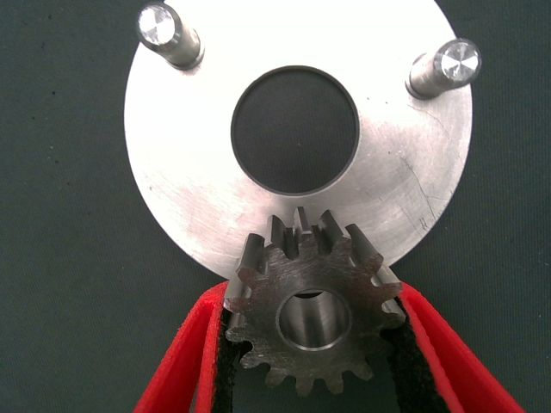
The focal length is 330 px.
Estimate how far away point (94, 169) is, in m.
0.142
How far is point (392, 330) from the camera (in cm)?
7.9
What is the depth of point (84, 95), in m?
0.136
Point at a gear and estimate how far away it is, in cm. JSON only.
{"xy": [305, 326], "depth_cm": 8.2}
